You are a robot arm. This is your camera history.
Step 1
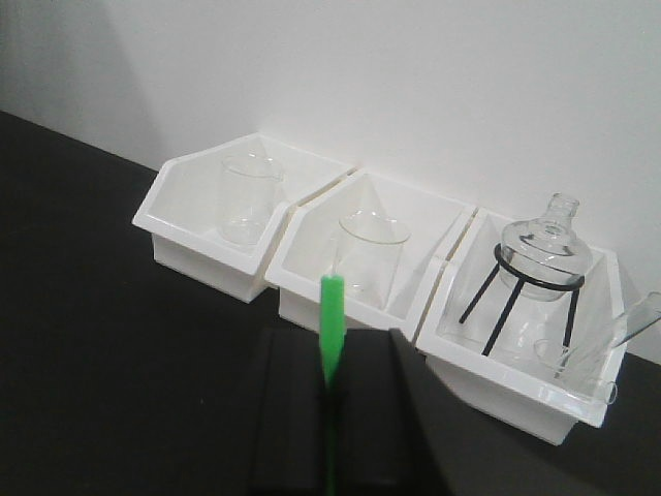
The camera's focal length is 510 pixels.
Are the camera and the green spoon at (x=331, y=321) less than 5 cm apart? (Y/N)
N

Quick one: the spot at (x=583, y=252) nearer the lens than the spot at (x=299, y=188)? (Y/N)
Y

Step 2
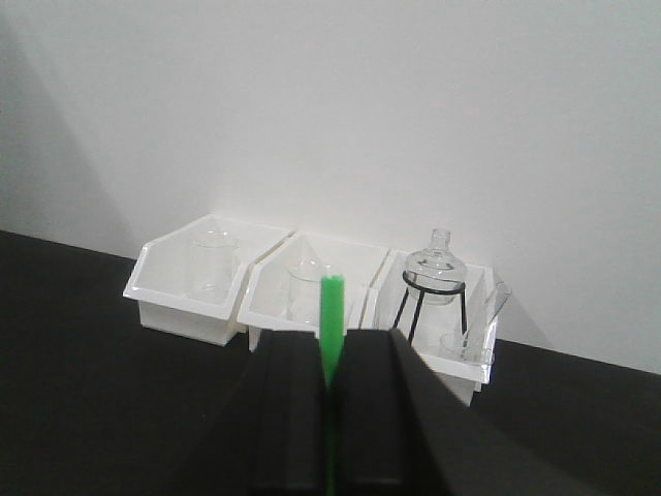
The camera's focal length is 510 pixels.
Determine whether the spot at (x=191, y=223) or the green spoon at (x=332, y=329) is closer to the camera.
green spoon at (x=332, y=329)

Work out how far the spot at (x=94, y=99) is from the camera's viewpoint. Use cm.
88.0

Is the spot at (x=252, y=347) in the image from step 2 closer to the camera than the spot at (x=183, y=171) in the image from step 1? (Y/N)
N

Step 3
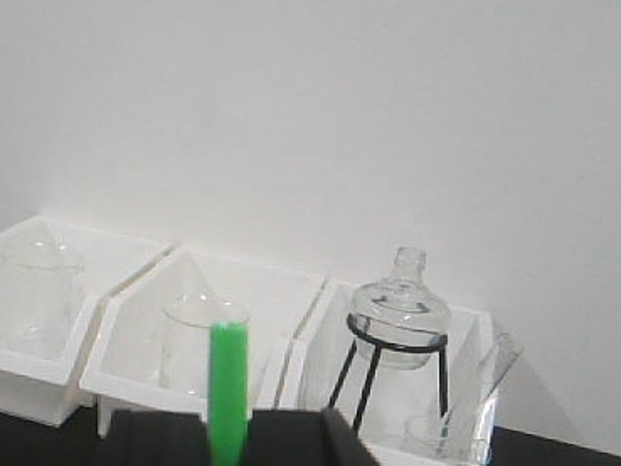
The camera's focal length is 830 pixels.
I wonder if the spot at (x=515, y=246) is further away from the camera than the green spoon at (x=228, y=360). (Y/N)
Y

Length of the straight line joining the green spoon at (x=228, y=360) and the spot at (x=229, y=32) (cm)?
70.8

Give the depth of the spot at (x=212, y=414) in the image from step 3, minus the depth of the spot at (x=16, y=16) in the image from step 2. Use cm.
-77.1

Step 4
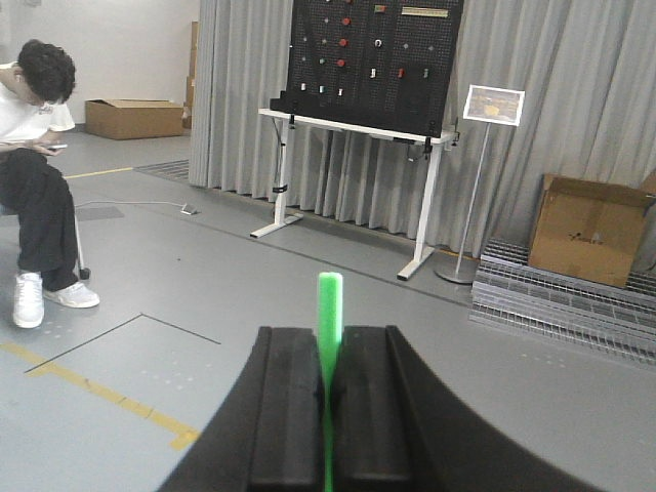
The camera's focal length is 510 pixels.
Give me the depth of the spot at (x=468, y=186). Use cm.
339.7

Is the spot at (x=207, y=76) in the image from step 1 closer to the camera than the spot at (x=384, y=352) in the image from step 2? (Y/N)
N

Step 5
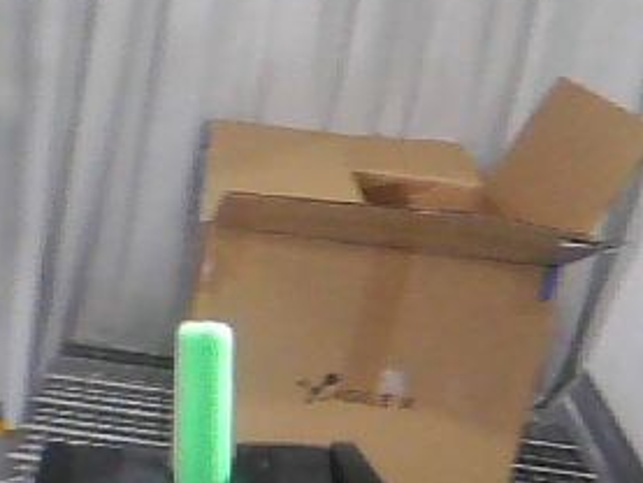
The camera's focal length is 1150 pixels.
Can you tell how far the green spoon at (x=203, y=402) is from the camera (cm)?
10.4

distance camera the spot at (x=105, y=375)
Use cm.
211.0

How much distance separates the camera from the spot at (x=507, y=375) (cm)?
165.2

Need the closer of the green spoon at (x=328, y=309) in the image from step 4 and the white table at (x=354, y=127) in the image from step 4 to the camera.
green spoon

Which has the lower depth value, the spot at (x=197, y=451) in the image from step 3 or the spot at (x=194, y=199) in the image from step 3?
spot at (x=197, y=451) in the image from step 3

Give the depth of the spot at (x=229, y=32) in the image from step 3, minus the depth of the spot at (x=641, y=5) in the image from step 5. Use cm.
-126.0

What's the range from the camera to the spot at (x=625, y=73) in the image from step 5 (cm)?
207.8

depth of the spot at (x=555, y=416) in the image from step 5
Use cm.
224.1

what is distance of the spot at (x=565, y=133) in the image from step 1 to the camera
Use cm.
55.4

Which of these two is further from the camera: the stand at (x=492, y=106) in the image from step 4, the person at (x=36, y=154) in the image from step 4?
stand

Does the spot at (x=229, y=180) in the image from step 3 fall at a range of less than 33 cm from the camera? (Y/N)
N

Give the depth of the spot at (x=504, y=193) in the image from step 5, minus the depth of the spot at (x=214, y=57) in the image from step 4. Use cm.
-211.6

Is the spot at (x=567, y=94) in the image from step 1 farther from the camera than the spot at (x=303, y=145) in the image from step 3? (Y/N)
N

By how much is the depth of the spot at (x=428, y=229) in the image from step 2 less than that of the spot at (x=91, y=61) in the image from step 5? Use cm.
127.0

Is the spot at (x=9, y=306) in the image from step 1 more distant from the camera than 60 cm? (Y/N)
N

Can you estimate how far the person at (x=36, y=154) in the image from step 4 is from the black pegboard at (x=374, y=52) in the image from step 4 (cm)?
174.6

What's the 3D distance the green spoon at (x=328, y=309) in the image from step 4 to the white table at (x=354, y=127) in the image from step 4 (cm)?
287.9

